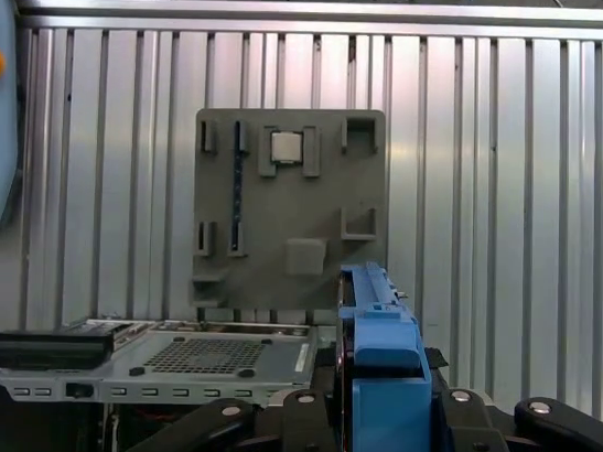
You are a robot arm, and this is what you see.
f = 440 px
Input: Give the depth of the small silver chip relative to the camera. No need to be exact. Spell it out.
Output: Forty-seven centimetres.
Input: For my lab report, what is the width of the small silver chip? No need to be exact. Spell it out.
Output: Three centimetres.
